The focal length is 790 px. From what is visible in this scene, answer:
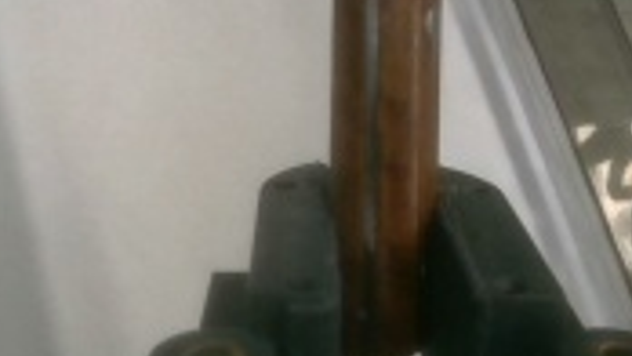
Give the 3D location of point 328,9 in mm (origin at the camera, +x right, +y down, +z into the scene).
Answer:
(3, -44, 208)

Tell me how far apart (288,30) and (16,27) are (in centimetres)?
6.7

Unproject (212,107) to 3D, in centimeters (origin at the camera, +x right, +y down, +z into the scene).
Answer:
(-2.3, -1.6, 17.9)

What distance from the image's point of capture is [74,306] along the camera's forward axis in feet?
0.485

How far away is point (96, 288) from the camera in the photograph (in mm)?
151

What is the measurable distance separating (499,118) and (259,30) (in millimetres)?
76

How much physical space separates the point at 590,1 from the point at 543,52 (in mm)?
21

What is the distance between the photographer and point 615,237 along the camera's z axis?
0.226 m

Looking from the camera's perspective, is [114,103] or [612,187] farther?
[612,187]

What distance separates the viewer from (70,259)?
0.151 metres

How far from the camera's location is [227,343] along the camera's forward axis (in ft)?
0.227

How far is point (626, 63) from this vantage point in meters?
0.216

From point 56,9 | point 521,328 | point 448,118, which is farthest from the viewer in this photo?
point 448,118

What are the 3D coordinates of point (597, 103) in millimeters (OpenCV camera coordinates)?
(79, -21, 224)

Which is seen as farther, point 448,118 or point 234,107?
point 448,118

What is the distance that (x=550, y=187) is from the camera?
0.227 m

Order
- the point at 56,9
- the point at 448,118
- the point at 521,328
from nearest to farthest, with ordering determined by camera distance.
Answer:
the point at 521,328 < the point at 56,9 < the point at 448,118

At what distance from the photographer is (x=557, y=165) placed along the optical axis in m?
0.232

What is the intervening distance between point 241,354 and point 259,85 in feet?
0.414

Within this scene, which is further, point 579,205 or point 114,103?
point 579,205

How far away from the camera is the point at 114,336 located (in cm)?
15.0

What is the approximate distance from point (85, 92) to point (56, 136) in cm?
1.2

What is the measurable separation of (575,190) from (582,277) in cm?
2.7
